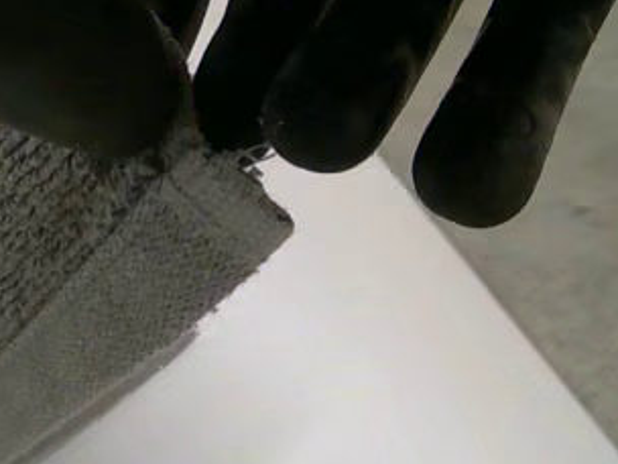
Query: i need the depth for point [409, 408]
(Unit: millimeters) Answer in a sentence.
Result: Point [409, 408] appears at a camera distance of 543 millimeters.
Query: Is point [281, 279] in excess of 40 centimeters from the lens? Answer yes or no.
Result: Yes
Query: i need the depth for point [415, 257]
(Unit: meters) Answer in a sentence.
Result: The camera is separated from point [415, 257] by 0.688 meters.
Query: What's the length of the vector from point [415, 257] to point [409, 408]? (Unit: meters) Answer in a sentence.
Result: The straight-line distance between point [415, 257] and point [409, 408] is 0.175 meters.
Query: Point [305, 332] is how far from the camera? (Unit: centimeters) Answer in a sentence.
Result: From where the picture was taken, point [305, 332] is about 51.7 centimeters away.
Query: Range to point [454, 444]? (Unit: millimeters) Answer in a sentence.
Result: The camera sees point [454, 444] at a depth of 552 millimeters.
